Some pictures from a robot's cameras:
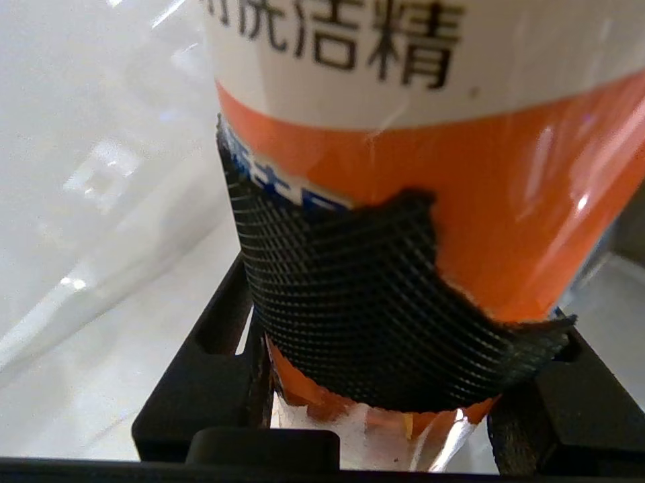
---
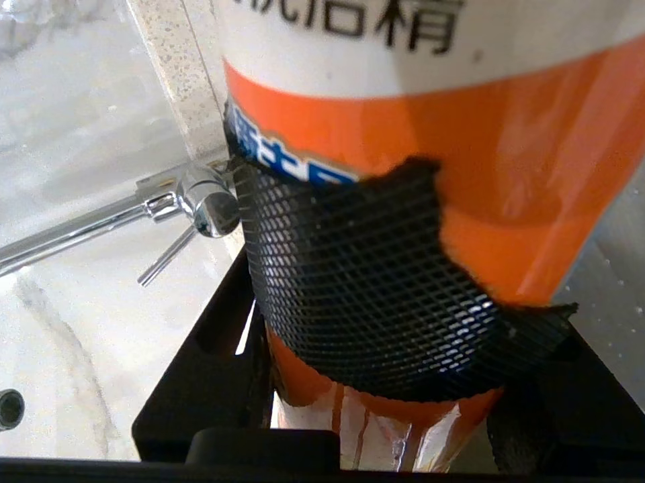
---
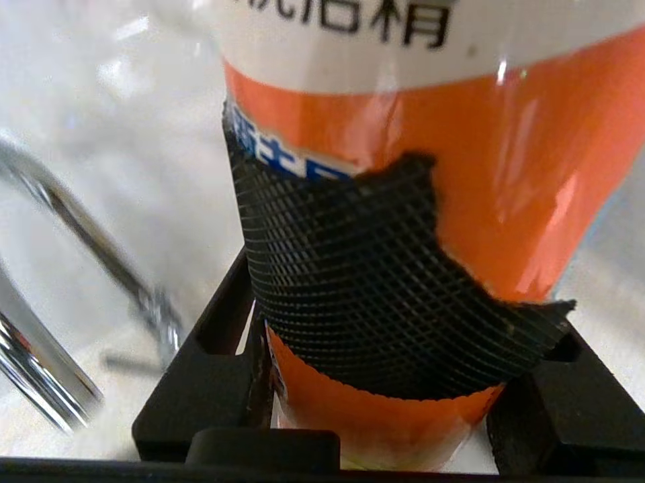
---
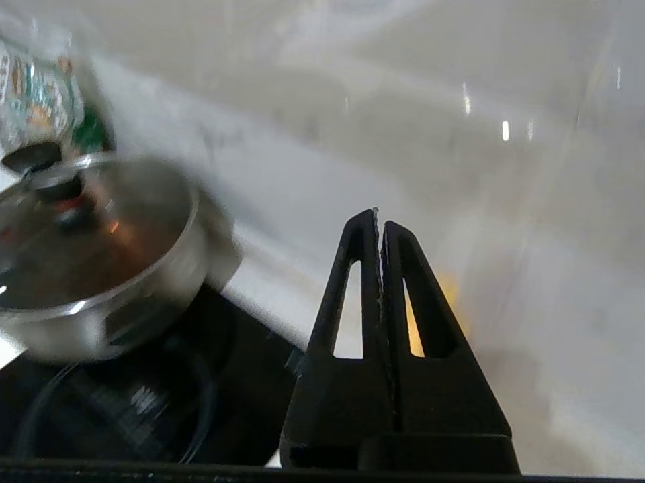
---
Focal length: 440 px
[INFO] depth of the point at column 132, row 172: 0.572 m
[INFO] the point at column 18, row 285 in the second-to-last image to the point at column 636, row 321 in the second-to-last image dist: 0.567 m
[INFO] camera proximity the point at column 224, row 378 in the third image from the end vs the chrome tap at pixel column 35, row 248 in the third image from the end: the point at column 224, row 378 in the third image from the end
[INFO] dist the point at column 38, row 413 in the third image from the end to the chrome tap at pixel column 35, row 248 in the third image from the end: 0.305 m
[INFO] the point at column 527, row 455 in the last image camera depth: 0.389 m
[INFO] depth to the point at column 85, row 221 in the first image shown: 0.352 m
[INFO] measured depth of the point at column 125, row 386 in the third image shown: 0.510 m
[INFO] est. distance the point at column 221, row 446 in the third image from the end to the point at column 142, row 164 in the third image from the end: 0.447 m
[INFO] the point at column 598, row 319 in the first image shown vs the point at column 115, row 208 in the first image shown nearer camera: the point at column 115, row 208 in the first image shown
